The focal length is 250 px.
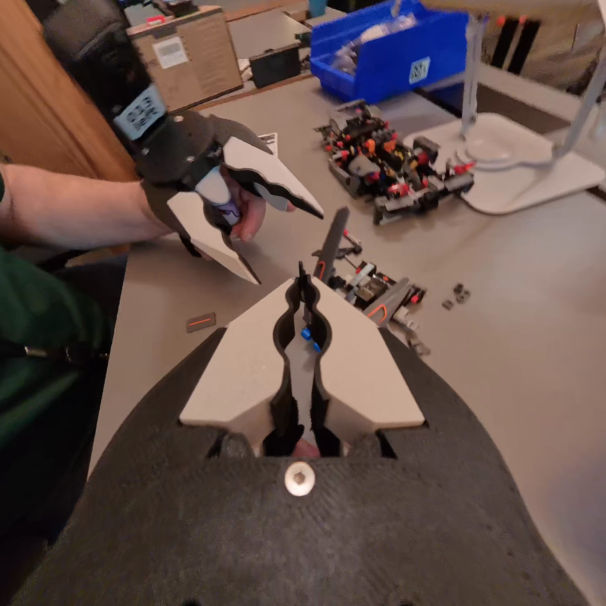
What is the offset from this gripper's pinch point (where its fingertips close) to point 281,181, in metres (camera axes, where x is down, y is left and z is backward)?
(-0.082, 0.018, -0.050)

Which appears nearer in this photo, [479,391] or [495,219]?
[479,391]

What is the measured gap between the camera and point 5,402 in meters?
0.241

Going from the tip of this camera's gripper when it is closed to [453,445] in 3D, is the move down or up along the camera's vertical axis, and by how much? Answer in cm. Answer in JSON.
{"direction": "down", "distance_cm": 4.8}

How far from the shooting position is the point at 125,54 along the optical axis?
15.6 cm

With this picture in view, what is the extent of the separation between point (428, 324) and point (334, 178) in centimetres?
27.8

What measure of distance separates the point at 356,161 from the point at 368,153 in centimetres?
3.9

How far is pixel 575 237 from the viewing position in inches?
10.64

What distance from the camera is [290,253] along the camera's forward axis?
323 mm

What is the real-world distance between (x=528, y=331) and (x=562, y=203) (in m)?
0.195

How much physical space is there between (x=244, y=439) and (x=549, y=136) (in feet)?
1.861

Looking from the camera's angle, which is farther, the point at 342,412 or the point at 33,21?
the point at 33,21

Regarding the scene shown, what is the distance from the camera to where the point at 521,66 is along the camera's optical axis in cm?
177.7

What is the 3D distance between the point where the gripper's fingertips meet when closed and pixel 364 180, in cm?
25.7

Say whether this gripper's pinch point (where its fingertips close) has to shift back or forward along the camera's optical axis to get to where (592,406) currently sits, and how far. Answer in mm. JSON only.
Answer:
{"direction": "forward", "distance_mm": 33}

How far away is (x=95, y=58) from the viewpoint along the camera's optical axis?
14.6cm

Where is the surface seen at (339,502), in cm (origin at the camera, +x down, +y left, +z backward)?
(3.6, -0.7, -4.6)

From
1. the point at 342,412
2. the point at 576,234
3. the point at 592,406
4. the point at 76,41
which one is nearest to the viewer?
the point at 342,412

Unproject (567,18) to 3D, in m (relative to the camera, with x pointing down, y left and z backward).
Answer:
(-0.244, -0.227, -0.219)

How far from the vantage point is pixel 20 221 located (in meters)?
0.328

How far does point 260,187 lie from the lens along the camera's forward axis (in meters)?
0.234

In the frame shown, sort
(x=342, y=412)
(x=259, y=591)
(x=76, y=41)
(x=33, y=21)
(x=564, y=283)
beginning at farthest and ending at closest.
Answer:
(x=33, y=21)
(x=564, y=283)
(x=76, y=41)
(x=342, y=412)
(x=259, y=591)

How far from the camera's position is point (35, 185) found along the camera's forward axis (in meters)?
0.321

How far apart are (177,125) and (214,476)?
0.265m

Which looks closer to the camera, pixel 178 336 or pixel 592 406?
pixel 592 406

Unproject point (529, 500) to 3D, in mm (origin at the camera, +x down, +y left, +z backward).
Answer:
(127, -146, -163)

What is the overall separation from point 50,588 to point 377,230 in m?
0.341
